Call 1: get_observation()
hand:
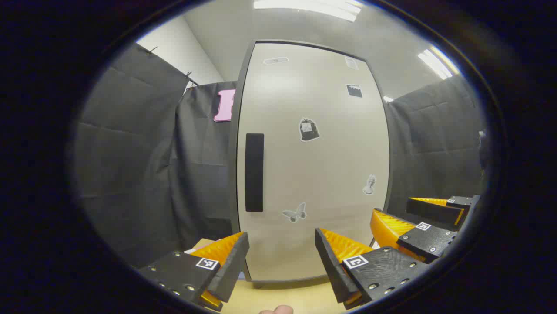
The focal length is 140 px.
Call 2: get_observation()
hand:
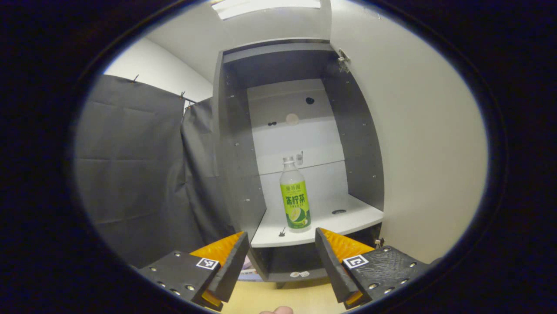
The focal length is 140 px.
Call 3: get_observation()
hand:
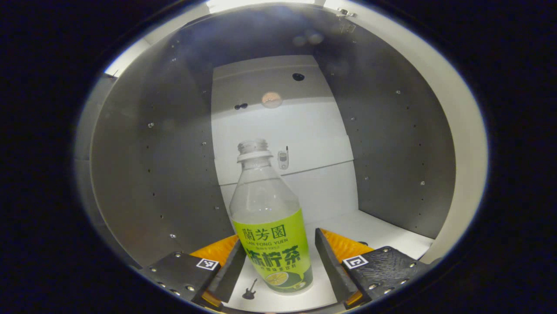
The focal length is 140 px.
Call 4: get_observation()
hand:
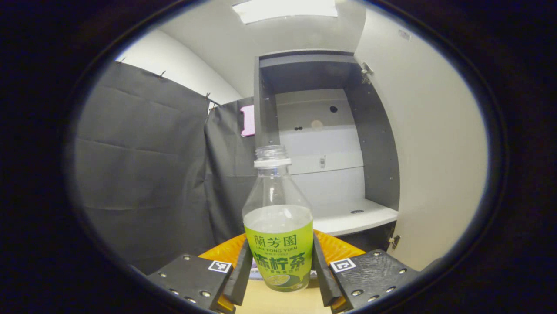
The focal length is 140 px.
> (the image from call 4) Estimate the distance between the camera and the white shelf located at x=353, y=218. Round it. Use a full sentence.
The distance from the camera to the white shelf located at x=353, y=218 is 14 in.
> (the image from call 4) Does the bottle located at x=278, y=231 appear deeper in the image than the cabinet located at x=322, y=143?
No
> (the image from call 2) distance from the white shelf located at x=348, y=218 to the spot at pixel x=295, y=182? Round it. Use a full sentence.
The distance from the white shelf located at x=348, y=218 to the spot at pixel x=295, y=182 is 9 in.
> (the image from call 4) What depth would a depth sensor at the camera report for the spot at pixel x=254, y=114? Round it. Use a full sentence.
Looking through the camera, the spot at pixel x=254, y=114 is about 13 in away.
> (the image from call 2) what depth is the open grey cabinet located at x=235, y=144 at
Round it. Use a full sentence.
The camera is separated from the open grey cabinet located at x=235, y=144 by 14 in.
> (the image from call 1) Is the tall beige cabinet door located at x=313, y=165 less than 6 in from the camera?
No
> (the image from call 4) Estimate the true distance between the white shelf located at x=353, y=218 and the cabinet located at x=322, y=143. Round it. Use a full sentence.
The distance of the white shelf located at x=353, y=218 from the cabinet located at x=322, y=143 is about 15 in.
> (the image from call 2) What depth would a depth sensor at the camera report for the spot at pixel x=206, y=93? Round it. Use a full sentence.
The camera is separated from the spot at pixel x=206, y=93 by 81 in.
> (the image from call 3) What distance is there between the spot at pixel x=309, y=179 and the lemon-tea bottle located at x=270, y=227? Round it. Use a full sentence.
Going straight from the spot at pixel x=309, y=179 to the lemon-tea bottle located at x=270, y=227 covers 10 in.
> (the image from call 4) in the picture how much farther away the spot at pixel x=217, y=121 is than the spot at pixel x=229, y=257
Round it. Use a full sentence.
The depth gap between the spot at pixel x=229, y=257 and the farther spot at pixel x=217, y=121 is 44 in.
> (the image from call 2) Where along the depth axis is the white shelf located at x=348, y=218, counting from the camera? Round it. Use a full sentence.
As far as I can tell, the white shelf located at x=348, y=218 is 14 in from the camera.
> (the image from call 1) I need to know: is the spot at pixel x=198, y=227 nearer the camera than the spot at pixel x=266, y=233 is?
No
